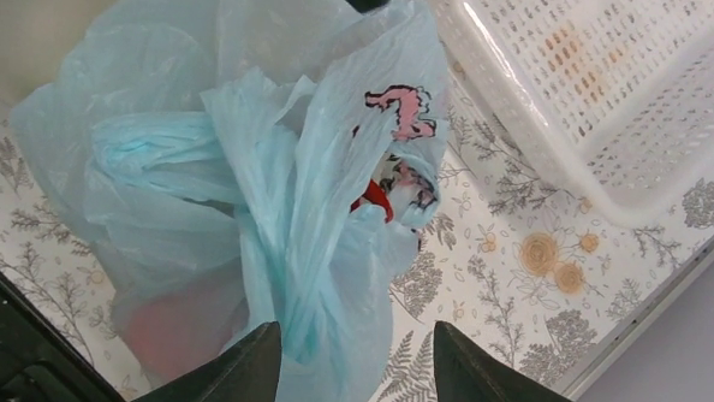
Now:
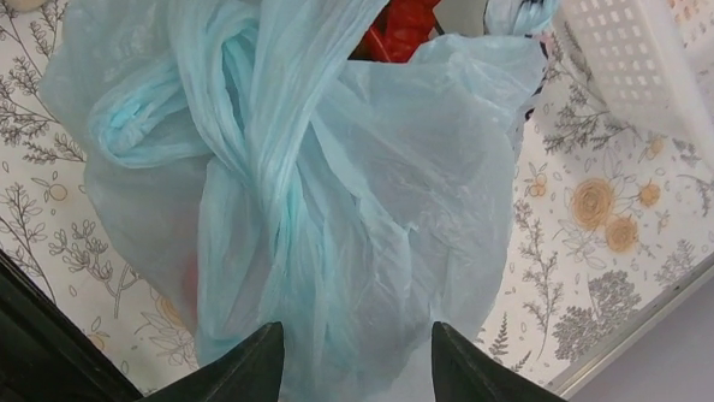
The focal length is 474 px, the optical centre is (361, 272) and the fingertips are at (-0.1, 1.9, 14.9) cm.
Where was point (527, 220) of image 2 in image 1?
[482, 272]
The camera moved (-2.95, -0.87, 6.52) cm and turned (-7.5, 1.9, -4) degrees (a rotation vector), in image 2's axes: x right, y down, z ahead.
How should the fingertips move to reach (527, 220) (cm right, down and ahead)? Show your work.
Match in image 1: (482, 272)
Lens distortion: small
Without the rotation = (482, 272) rotated by (7.5, -1.9, 4) degrees = (468, 218)
Parallax in x = 468 - 527 = -59 px
Pixels from centre = 468 - 361 = 107 px
Depth = (focal length × move right - pixels from centre × move ahead) / parallax = (474 × (-2.95) - 107 × 6.52) / (-59) = (-1398.3 - 697.64) / (-59) = -2095.94 / (-59) = 35.5 cm
Right of the camera = (x - centre x) × depth / focal length = (527 - 361) × 35.5 / 474 = 12.4 cm
Down from the camera = (y - centre y) × depth / focal length = (220 - 272) × 35.5 / 474 = -3.9 cm
From the fingertips = (right, down, depth) - fingertips = (12.4, -3.9, 35.5) - (-0.1, 1.9, 14.9) = (12.5, -5.8, 20.6) cm
If I closed now, would that point be between the fingertips? no
